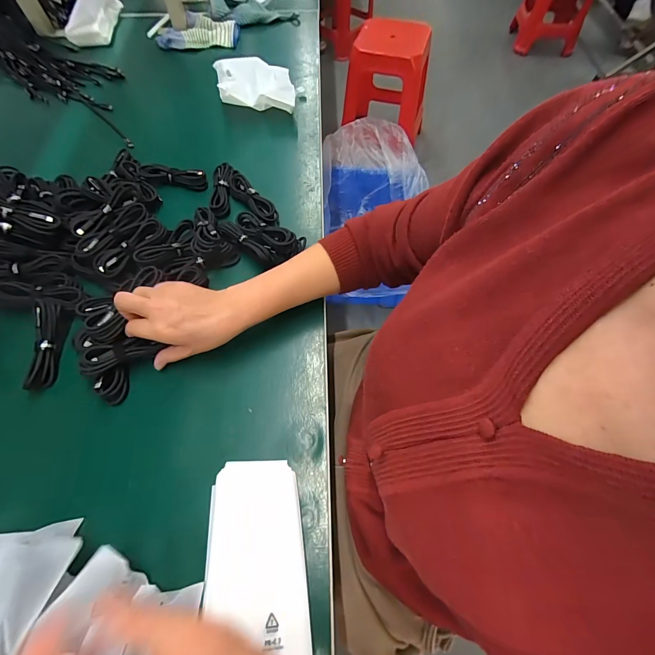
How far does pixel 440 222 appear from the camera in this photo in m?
0.326

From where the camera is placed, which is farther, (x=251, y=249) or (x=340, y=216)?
(x=340, y=216)

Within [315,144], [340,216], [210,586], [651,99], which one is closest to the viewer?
[651,99]

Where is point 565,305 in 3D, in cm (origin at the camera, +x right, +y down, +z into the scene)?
(12.5, -1.1, 17.1)

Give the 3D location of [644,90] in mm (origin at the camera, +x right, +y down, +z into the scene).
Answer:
(173, -130, 179)

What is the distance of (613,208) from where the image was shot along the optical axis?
0.569 ft

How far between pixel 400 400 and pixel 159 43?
3.315 feet

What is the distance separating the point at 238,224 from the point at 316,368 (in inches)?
10.08

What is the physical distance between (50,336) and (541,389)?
520 millimetres

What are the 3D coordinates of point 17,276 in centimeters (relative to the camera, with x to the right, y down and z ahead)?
(-42.2, -7.0, 44.4)

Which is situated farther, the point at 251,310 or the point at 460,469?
the point at 251,310

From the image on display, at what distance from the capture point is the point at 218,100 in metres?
0.642

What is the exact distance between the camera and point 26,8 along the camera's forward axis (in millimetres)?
738

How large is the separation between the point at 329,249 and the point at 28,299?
1.347 feet

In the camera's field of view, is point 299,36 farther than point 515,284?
Yes

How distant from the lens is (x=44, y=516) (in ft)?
1.211

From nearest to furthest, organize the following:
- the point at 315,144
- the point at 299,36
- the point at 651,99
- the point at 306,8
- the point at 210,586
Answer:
the point at 651,99 < the point at 210,586 < the point at 315,144 < the point at 299,36 < the point at 306,8

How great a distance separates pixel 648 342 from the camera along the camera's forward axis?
144 mm

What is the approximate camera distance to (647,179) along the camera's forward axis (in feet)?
0.544

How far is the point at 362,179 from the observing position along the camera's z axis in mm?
1419

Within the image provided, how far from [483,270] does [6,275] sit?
1.914 ft

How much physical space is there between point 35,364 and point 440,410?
0.469 m

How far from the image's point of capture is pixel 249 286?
0.391m
